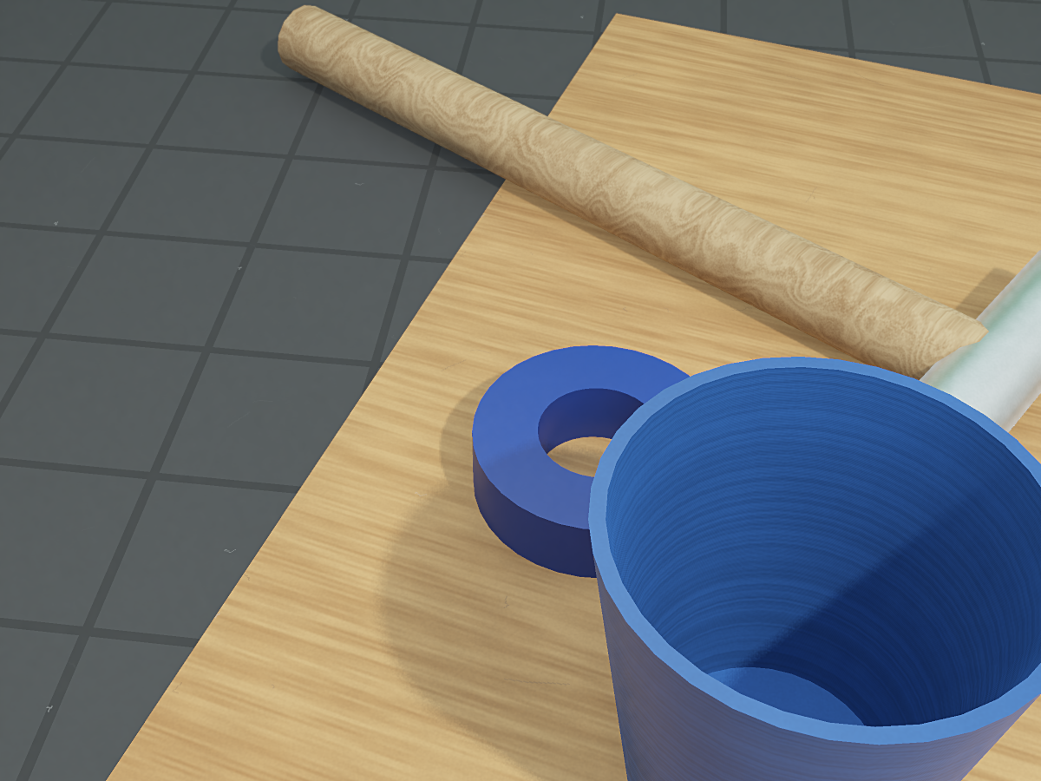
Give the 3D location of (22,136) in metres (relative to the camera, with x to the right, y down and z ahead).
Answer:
(-0.179, -0.091, 0.463)

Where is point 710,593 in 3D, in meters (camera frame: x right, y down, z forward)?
(0.042, 0.045, 0.283)

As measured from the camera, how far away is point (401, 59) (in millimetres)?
453

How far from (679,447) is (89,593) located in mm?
159

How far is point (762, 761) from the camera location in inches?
8.09

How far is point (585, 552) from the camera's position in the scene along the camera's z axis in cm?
31.7

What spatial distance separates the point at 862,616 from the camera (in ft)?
0.92

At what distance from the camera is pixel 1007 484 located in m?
0.24

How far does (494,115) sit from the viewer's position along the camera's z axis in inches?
16.93

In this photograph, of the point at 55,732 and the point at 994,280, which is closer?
the point at 55,732

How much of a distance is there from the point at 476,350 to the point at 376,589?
0.299 ft

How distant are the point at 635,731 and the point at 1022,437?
6.99 inches

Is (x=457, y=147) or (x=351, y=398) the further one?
(x=457, y=147)

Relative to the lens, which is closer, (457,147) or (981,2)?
(457,147)

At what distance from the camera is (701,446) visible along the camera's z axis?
256 millimetres

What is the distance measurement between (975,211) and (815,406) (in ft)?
0.70

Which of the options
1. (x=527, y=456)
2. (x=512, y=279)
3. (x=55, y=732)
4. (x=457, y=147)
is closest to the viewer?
(x=55, y=732)

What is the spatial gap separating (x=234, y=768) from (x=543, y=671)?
73 mm

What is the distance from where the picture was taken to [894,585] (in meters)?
0.27

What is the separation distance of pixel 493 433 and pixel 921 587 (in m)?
0.12

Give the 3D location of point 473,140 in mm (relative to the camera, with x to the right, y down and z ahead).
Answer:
(-16, -84, 434)

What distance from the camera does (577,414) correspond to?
13.83 inches

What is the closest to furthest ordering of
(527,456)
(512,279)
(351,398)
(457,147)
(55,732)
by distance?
1. (55,732)
2. (527,456)
3. (351,398)
4. (512,279)
5. (457,147)
